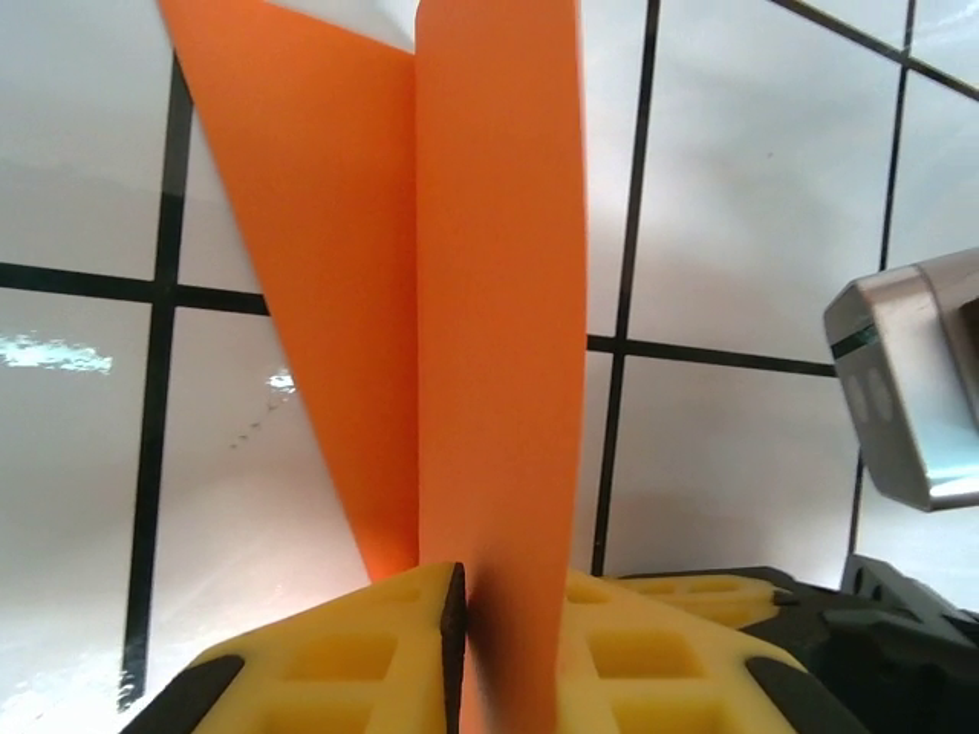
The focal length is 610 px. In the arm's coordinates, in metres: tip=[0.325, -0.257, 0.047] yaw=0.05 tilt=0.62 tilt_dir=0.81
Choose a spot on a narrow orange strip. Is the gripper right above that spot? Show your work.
Narrow orange strip: at (303, 103)
Where the gripper would land: (411, 524)
Gap right in the picture ≈ -0.021 m
Gap up in the picture ≈ 0.084 m
Picture right, in the arm's axes = (cos(yaw), sin(yaw)) = (cos(0.05), sin(0.05)) = (0.999, 0.050)
Picture up, in the arm's axes = (-sin(yaw), cos(yaw)) = (-0.050, 0.999)
Move = gap right × picture right + gap up × picture up = -0.021 × (0.999, 0.050) + 0.084 × (-0.050, 0.999) = (-0.025, 0.083) m
Goal = tip + move = (0.325, -0.257) + (-0.025, 0.083) = (0.300, -0.174) m
Length of the move = √((-0.025)² + 0.083²) = 0.087 m
Lined up (within 0.02 m)? 0.087 ≥ 0.02, so no
